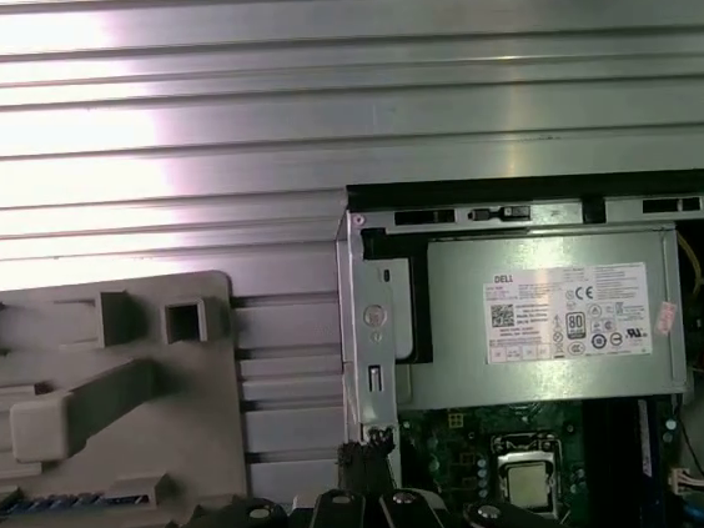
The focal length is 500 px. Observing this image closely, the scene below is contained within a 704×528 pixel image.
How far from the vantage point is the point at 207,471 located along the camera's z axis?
0.363m

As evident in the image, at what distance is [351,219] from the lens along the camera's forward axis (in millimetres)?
217

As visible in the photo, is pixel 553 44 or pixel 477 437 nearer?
pixel 477 437

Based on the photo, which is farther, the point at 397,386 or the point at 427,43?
the point at 427,43

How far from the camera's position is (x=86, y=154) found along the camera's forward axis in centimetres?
37.5

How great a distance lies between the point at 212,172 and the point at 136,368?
0.512ft

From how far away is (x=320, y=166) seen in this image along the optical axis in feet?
1.263

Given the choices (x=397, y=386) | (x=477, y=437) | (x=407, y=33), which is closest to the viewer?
(x=397, y=386)

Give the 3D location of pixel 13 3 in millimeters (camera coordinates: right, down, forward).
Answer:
(-267, -206, 377)

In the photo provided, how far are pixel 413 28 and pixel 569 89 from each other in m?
0.134

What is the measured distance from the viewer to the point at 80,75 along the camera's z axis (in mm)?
377

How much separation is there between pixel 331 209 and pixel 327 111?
77 mm

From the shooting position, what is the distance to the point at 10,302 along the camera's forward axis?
0.360 metres

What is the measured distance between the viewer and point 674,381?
0.763ft

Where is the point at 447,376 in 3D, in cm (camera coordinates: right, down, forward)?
(4.3, 5.1, 22.6)

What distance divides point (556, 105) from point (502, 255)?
230 millimetres

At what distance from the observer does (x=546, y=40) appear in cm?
40.1

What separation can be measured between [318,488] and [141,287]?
204mm

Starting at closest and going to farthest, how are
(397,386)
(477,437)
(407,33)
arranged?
(397,386), (477,437), (407,33)

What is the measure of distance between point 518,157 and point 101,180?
0.326m

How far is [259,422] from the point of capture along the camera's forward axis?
0.373 m

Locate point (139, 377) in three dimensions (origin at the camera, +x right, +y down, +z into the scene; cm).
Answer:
(-15.0, 8.0, 34.1)

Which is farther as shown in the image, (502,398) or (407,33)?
(407,33)
